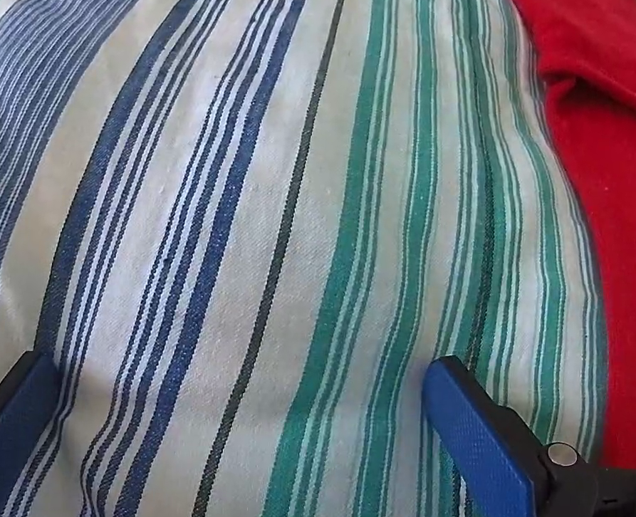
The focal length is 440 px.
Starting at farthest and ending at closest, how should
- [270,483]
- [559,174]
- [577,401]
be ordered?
[559,174] → [577,401] → [270,483]

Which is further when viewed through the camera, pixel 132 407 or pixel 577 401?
pixel 577 401

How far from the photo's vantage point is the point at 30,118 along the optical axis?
103 mm

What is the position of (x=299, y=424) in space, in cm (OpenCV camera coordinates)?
(-0.3, 3.5, 8.8)

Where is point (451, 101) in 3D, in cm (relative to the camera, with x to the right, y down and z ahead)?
(4.8, -5.3, 14.2)

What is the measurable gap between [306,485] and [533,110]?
0.155 m

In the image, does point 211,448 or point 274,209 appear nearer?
point 211,448

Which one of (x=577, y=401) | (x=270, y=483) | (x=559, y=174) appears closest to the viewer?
(x=270, y=483)

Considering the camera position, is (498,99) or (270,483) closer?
(270,483)

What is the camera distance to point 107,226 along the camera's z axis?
0.096 metres

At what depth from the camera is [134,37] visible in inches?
4.87

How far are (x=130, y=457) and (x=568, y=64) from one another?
21.8 cm

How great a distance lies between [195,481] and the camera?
0.079m

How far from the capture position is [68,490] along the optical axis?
7.1cm

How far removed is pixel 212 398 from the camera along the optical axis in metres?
0.087

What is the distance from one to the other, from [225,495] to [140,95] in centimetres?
10.8

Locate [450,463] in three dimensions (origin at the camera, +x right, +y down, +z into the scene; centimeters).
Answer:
(3.3, 4.8, 9.2)

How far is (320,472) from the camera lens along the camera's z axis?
0.278ft

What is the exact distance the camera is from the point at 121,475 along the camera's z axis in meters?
0.076

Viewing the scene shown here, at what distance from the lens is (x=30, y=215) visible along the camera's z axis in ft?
0.303

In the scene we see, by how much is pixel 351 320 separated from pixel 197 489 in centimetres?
5.0

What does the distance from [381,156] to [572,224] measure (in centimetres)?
7.1

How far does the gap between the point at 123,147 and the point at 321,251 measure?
0.059 metres
